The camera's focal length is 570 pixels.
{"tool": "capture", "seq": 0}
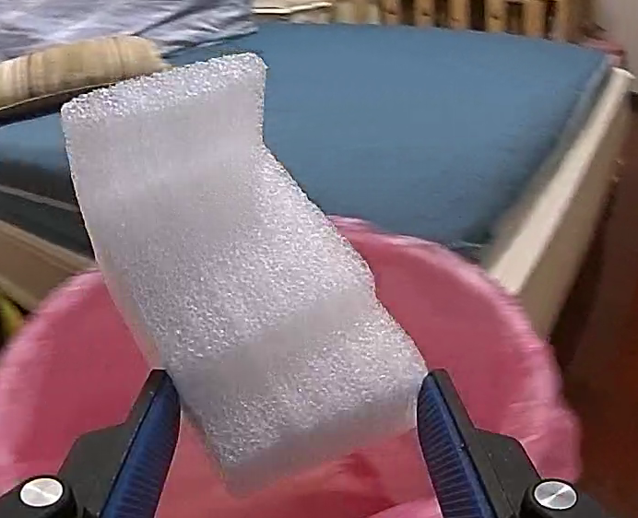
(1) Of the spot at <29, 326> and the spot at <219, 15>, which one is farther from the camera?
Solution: The spot at <219, 15>.
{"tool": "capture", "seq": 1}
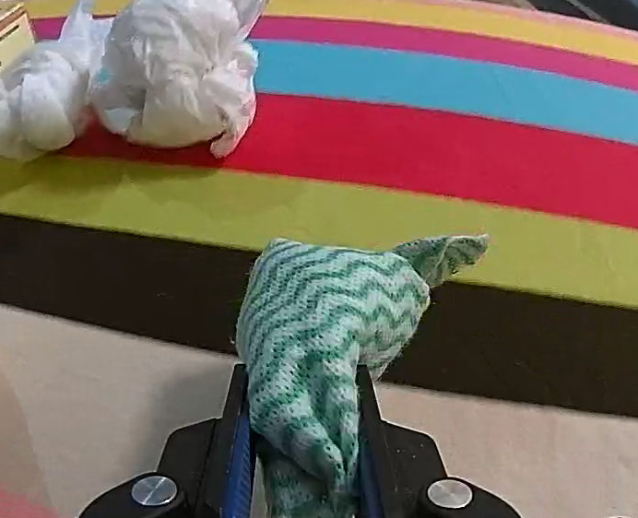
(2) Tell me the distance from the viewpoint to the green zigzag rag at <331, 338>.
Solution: 102 millimetres.
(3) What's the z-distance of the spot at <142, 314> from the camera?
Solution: 172 millimetres.
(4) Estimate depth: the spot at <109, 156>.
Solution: 234 millimetres.
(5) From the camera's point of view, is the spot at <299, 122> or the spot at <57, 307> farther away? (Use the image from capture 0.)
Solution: The spot at <299, 122>.
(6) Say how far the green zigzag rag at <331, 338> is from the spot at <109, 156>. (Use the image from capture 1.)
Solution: 172 millimetres.
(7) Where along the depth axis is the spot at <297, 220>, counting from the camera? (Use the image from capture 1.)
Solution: 202 millimetres.
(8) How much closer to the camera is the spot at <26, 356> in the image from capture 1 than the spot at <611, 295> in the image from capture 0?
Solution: 1337 millimetres.
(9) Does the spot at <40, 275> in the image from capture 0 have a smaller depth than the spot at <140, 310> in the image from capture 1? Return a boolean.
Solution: False
